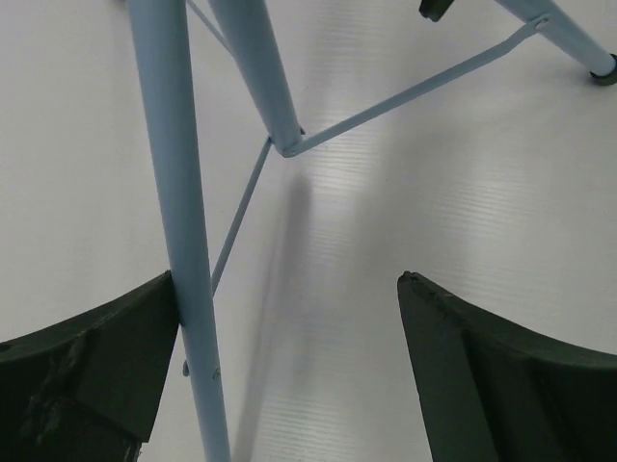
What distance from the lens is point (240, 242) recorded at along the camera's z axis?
0.285m

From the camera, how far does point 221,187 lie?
29.4 centimetres

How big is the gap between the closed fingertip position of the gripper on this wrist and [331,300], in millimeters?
127

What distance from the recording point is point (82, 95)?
32.0 cm

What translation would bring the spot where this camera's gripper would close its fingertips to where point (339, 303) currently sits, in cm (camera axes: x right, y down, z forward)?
(2.7, 3.0, 12.2)

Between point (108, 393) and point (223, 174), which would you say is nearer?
point (108, 393)

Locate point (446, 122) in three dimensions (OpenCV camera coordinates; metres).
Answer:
(0.104, -0.087, 0.289)

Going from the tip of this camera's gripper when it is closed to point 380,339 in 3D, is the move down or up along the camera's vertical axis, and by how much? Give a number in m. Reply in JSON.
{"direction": "down", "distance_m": 0.054}

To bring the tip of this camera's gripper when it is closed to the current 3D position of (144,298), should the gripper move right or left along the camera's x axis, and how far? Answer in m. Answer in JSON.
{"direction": "left", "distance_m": 0.044}

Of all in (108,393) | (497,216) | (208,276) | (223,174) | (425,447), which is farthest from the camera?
(223,174)

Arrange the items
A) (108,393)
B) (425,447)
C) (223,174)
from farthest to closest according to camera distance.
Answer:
1. (223,174)
2. (425,447)
3. (108,393)

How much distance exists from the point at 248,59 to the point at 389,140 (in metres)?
0.150

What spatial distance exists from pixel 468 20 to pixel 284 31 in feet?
0.492

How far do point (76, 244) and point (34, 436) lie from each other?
0.266m

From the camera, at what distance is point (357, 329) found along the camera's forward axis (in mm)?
266

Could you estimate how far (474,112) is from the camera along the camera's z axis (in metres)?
0.288

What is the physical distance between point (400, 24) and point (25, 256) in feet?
1.169

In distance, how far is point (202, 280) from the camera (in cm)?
13.2

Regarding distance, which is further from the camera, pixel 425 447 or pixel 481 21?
pixel 481 21

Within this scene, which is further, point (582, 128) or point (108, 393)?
point (582, 128)

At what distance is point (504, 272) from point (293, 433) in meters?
0.185

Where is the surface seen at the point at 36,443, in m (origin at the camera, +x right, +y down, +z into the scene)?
(-0.051, 0.038, 0.069)

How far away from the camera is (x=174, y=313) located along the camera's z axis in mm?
136

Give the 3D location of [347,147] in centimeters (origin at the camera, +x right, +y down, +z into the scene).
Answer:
(2.8, -6.8, 29.2)

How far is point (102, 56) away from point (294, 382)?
316 millimetres

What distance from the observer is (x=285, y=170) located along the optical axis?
29.2cm

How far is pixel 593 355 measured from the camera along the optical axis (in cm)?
7.0
